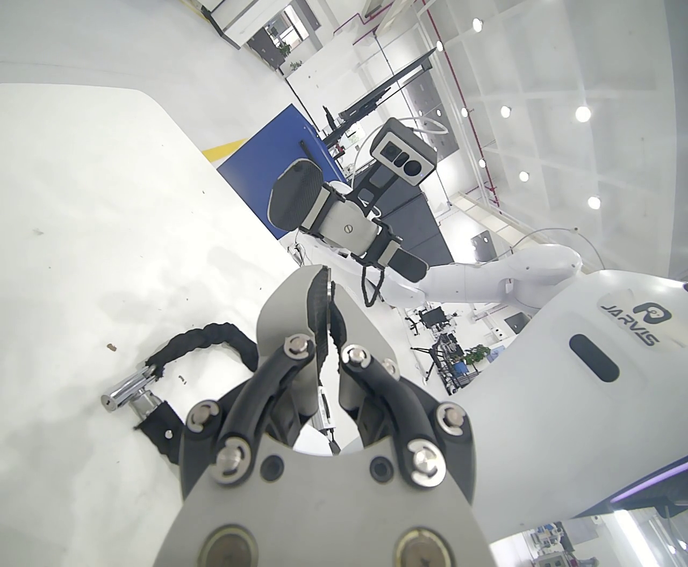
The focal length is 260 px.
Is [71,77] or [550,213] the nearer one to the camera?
[71,77]

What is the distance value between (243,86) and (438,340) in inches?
243.99

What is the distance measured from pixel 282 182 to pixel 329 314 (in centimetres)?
12.7

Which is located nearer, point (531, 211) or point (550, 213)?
point (550, 213)

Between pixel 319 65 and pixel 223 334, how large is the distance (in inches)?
287.71

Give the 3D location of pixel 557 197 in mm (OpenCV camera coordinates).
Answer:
(4402, -1734, 4692)

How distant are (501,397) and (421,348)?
18.777 ft

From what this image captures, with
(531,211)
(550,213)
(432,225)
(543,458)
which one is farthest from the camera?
(531,211)

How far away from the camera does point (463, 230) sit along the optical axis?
6598 mm

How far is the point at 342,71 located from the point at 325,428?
711.3 centimetres

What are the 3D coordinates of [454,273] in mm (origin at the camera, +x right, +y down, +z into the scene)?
(262, -31, 532)

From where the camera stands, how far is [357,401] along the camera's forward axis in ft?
0.286

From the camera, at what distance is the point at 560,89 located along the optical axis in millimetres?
3405

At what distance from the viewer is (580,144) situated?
363.8cm

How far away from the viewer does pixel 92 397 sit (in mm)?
210

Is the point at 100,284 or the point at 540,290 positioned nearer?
the point at 100,284

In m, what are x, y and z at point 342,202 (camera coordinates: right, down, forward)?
(0.014, -0.084, 0.253)

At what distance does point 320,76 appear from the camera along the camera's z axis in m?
5.671

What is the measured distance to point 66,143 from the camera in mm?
304

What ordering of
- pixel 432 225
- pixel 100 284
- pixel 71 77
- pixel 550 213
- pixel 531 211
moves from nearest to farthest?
pixel 100 284 < pixel 71 77 < pixel 432 225 < pixel 550 213 < pixel 531 211

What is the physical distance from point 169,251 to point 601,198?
234.58 inches

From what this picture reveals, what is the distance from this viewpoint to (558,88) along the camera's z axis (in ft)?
11.279

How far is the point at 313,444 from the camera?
2.734 feet
